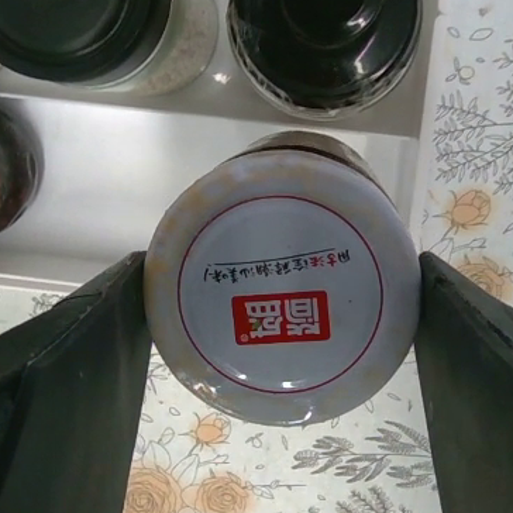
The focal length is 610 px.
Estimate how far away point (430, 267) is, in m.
0.131
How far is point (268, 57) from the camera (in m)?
0.178
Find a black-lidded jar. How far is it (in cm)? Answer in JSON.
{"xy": [323, 11], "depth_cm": 15.1}
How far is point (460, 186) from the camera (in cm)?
29.2
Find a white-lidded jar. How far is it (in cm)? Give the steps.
Position in the image: (282, 274)
Edges: (169, 366), (397, 212)
Size in pixels = √((397 − 169)² + (366 − 212)²) = 275 px
Real size ≈ 6.0 cm
Distance = focal length × real size / size in pixels = 610 × 6.0 / 275 = 13.3 cm
